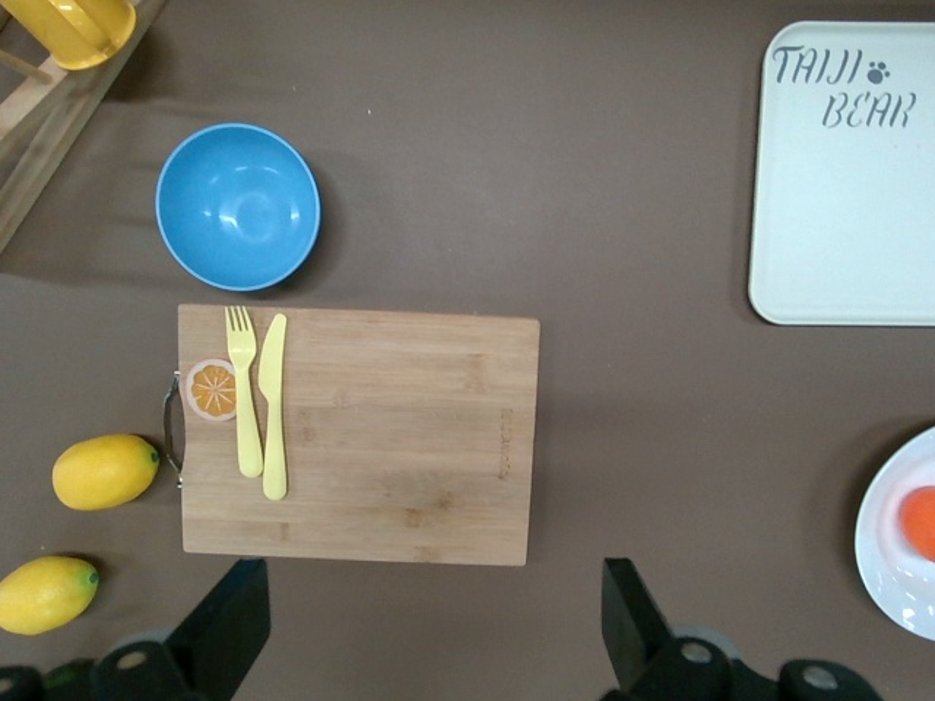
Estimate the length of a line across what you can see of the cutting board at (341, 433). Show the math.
True size ≈ 32.0 cm
Edge pixels: (186, 427), (532, 442)
Apparent size = √((532 − 186)² + (442 − 427)²) = 346 px
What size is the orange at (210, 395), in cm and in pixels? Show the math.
True size ≈ 5.5 cm
Edge pixels: (210, 359), (210, 419)
Apparent size = 419 − 359 = 60 px
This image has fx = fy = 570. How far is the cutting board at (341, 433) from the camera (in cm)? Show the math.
Depth = focal length × true size / apparent size = 570 × 32.0 / 346 = 52.7 cm
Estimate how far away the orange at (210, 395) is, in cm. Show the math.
Depth = focal length × true size / apparent size = 570 × 5.5 / 60 = 52.2 cm
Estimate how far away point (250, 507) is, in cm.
53.1
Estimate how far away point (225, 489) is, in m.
0.528
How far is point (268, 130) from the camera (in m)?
0.502
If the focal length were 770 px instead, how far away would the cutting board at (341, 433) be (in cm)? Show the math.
Depth = focal length × true size / apparent size = 770 × 32.0 / 346 = 71.2 cm
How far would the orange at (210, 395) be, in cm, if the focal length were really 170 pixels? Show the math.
Depth = focal length × true size / apparent size = 170 × 5.5 / 60 = 15.6 cm
